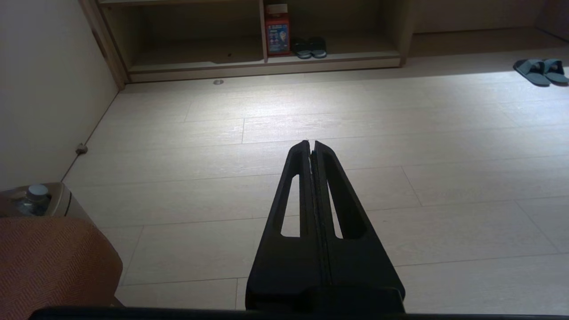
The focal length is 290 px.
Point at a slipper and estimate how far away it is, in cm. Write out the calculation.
Position in the image: (530, 67)
Endpoints: (521, 60), (550, 82)
Size in pixels = √((550 − 521)² + (82 − 60)²) = 36 px
Real size ≈ 19.1 cm
Distance from the camera = focal length × real size ÷ size in pixels = 290 × 19.1 ÷ 36 = 153.9 cm
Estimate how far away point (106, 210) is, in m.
0.99
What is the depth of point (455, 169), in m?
1.07
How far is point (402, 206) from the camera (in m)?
0.95
